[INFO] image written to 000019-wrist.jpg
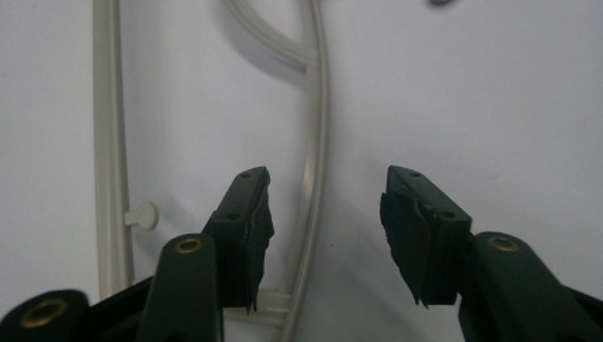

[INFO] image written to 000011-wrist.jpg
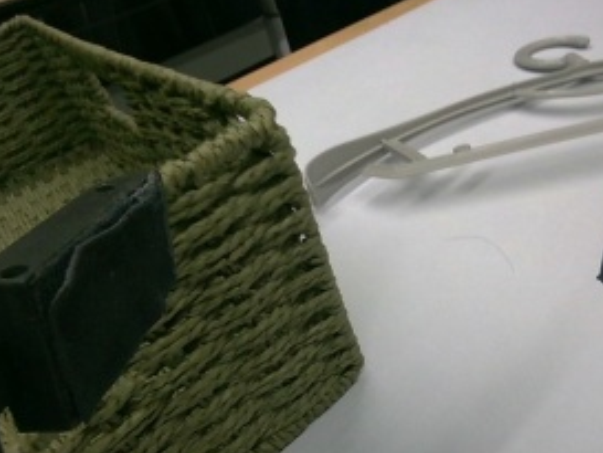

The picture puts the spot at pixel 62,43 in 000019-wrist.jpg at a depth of 6.3 in.
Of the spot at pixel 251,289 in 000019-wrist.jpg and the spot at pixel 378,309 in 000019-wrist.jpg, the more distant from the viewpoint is the spot at pixel 378,309 in 000019-wrist.jpg.
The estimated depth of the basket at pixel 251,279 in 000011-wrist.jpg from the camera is 5.8 in.
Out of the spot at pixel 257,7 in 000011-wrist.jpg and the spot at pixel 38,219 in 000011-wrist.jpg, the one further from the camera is the spot at pixel 257,7 in 000011-wrist.jpg.
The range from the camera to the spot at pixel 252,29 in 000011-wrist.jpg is 74.4 in.
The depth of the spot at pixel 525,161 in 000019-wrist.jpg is 5.3 in.
